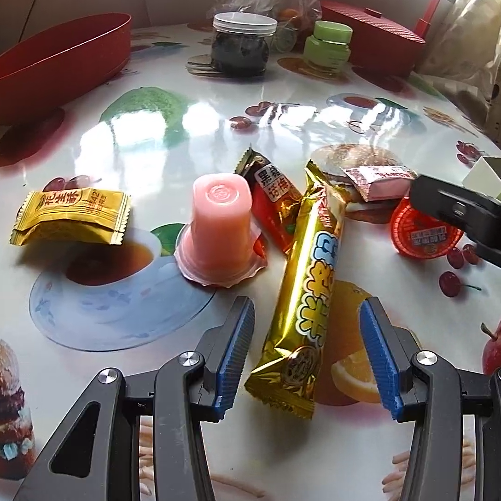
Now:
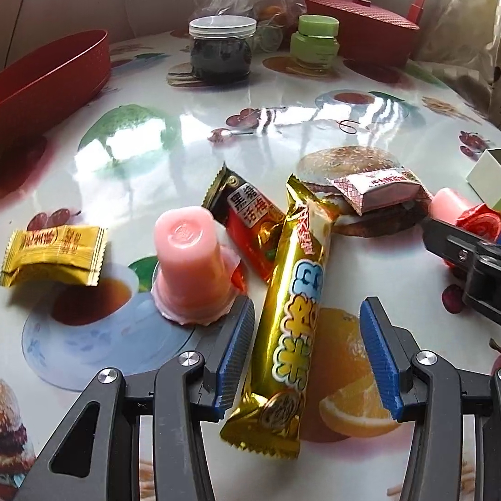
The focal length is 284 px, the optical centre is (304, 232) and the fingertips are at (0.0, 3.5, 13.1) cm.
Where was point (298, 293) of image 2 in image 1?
[318, 259]
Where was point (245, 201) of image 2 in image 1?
[270, 178]
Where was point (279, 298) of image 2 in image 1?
[301, 263]
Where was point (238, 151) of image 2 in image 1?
[257, 139]
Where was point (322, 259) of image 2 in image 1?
[338, 234]
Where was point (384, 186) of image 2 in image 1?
[390, 179]
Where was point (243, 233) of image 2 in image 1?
[266, 207]
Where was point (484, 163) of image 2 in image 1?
[479, 169]
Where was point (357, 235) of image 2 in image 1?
[365, 220]
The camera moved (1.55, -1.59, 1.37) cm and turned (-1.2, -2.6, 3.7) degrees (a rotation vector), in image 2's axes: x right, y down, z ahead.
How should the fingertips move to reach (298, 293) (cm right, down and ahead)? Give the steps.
Same point in image 1: (318, 259)
Lens distortion: small
Without the rotation = (318, 259) rotated by (1.2, 2.6, -3.7) degrees = (332, 252)
Disparity in y = 252 - 293 = -41 px
Pixels from centre = 252 - 232 = 20 px
Depth = (focal length × move down - pixels from centre × move ahead) / disparity = (284 × (-1.59) - 20 × 1.37) / (-41) = (-451.56 - 27.4) / (-41) = -478.96 / (-41) = 11.7 cm
Right of the camera = (x - centre x) × depth / focal length = (298 - 304) × 11.7 / 284 = -0.2 cm
Down from the camera = (y - centre y) × depth / focal length = (293 - 232) × 11.7 / 284 = 2.5 cm
Offset = (right, down, depth) - fingertips = (-0.2, 2.5, 11.7) - (0.0, 3.5, 13.1) = (-0.2, -1.0, -1.4) cm
Between the fingers? maybe
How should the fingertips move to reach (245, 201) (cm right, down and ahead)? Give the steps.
Same point in image 1: (270, 178)
Lens distortion: small
Without the rotation = (270, 178) rotated by (1.2, 2.6, -3.7) degrees = (279, 174)
Disparity in x = 279 - 245 = 34 px
Pixels from centre = 279 - 304 = -25 px
Depth = (focal length × move right - pixels from centre × move ahead) / disparity = (284 × 1.55 - (-25) × 1.37) / 34 = (440.2 - (-34.25)) / 34 = 474.45 / 34 = 14.0 cm
Right of the camera = (x - centre x) × depth / focal length = (245 - 304) × 14.0 / 284 = -2.9 cm
Down from the camera = (y - centre y) × depth / focal length = (201 - 232) × 14.0 / 284 = -1.5 cm
Offset = (right, down, depth) - fingertips = (-2.9, -1.5, 14.0) - (0.0, 3.5, 13.1) = (-2.9, -5.0, 0.9) cm
Between the fingers? no
